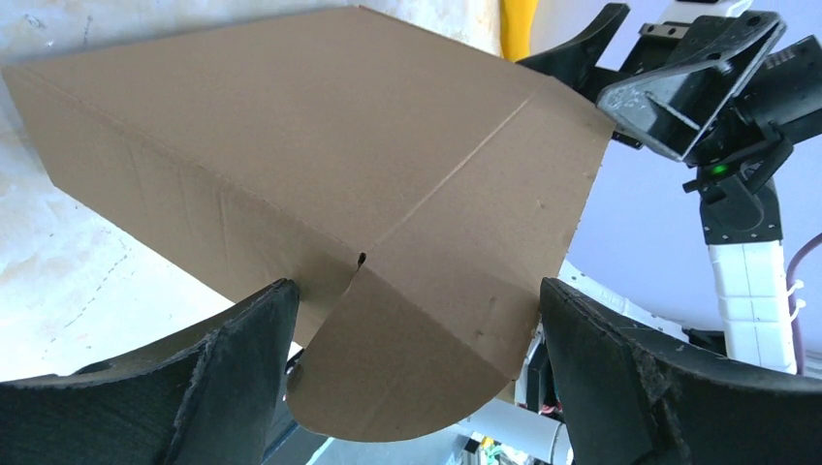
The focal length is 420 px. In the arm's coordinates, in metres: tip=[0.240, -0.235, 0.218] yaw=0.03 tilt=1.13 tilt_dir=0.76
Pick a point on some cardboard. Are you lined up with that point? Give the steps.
Cardboard: pixel (318, 149)
Where the gripper would land if it went straight down: (417, 286)
Gap right in the image ≈ 0.008 m (measured in the arm's xy plane; from this camera angle, the point appears left of the landing spot)
Gap up in the image ≈ 0.047 m
Image right, in the arm's axes = (cos(yaw), sin(yaw)) = (cos(0.03), sin(0.03)) = (1.000, 0.030)
Image up, in the arm's axes = (-sin(yaw), cos(yaw)) = (-0.030, 1.000)
Move = gap right × image right + gap up × image up = 0.008 × (1.000, 0.030) + 0.047 × (-0.030, 1.000) = (0.007, 0.047) m
Goal = tip + move = (0.240, -0.235) + (0.007, 0.047) = (0.247, -0.188) m
Distance to move = √(0.007² + 0.047²) = 0.048 m
Lined up (within 0.02 m)? 0.048 ≥ 0.02, so no
